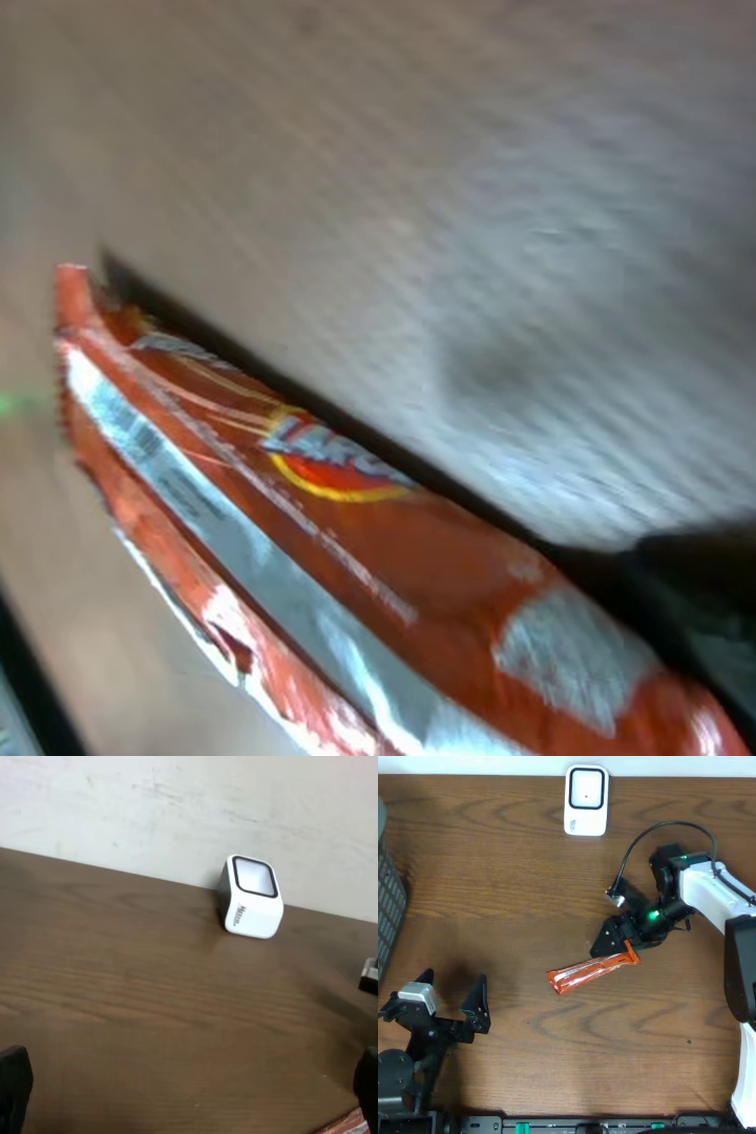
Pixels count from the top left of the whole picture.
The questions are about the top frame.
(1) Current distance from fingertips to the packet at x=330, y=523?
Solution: 2.1 cm
